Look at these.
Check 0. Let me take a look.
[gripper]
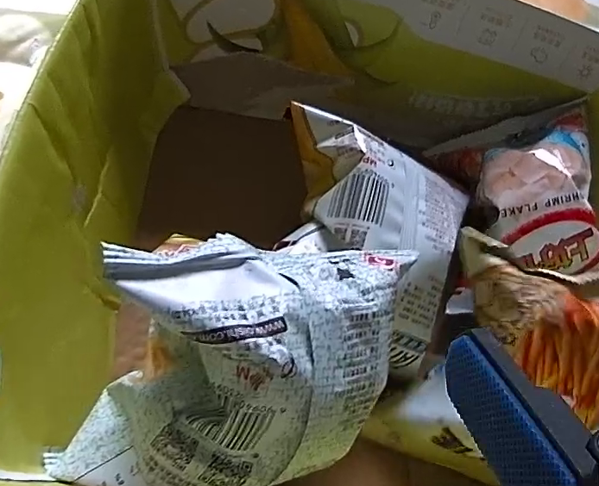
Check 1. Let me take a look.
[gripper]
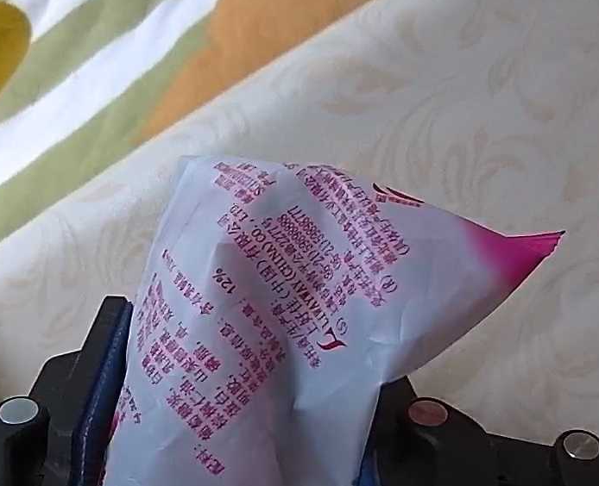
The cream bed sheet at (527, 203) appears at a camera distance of 18.1 cm.
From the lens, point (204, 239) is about 8.7 cm away.
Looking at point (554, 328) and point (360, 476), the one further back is point (554, 328).
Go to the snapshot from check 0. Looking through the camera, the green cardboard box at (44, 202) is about 17.2 cm away.
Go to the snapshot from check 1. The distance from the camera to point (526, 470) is 7.8 cm.
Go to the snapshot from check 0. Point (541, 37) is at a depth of 26.9 cm.
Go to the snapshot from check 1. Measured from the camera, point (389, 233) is 8.6 cm away.
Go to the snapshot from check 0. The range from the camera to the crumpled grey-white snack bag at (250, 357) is 14.6 cm.
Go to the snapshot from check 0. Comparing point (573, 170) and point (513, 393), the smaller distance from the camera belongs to point (513, 393).
